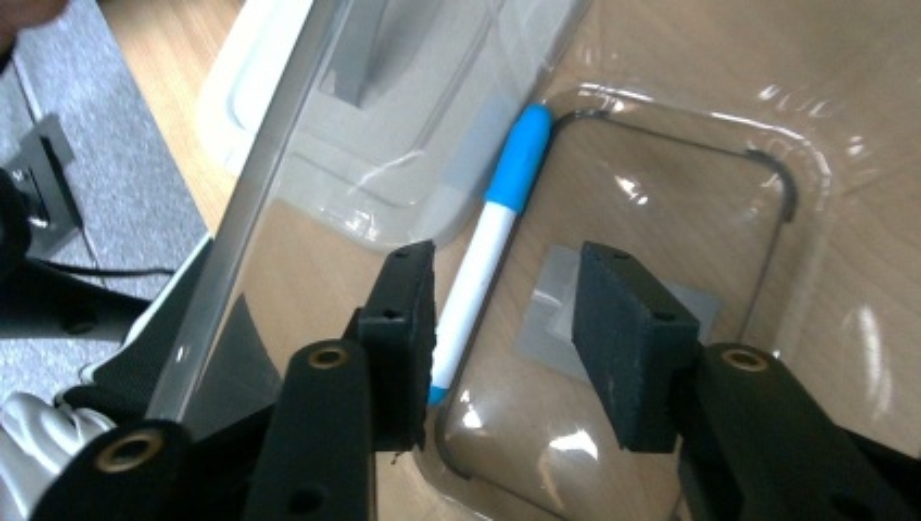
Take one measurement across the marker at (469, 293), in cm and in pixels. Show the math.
Actual size ≈ 13.6 cm
Endpoints: (429, 402), (540, 107)
Size in pixels = √((540 − 429)² + (402 − 107)²) = 315 px
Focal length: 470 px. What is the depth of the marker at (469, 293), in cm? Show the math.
Depth = focal length × actual size / size in pixels = 470 × 13.6 / 315 = 20.3 cm
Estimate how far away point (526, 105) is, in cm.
21.5
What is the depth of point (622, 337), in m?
0.081
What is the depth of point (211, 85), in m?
0.264
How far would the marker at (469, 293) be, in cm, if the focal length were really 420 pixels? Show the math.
Depth = focal length × actual size / size in pixels = 420 × 13.6 / 315 = 18.1 cm
